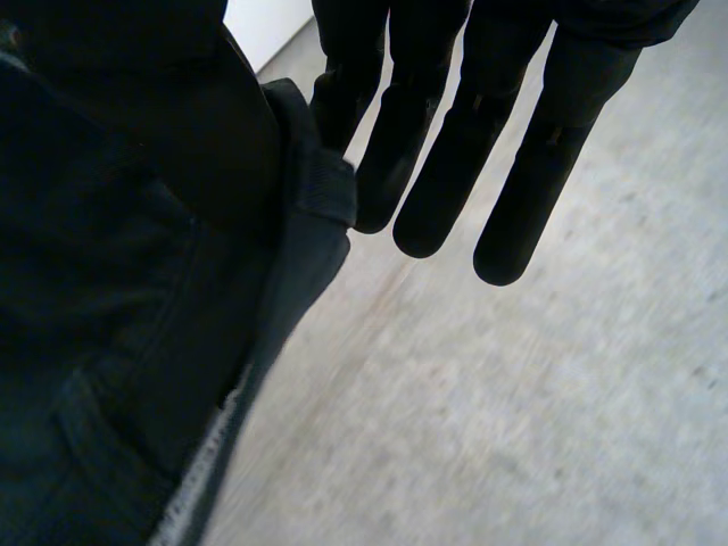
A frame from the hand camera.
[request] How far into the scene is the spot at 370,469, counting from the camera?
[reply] It's about 672 mm away.
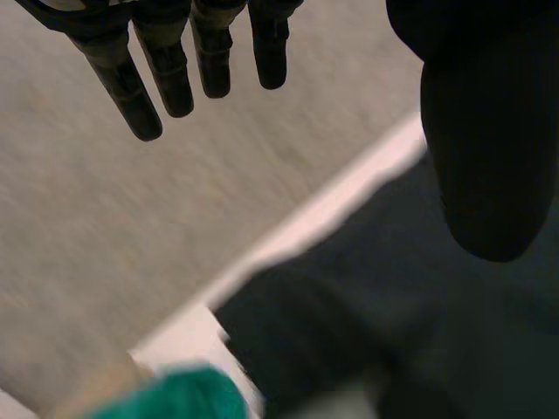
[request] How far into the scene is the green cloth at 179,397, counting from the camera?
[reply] It's about 259 mm away.
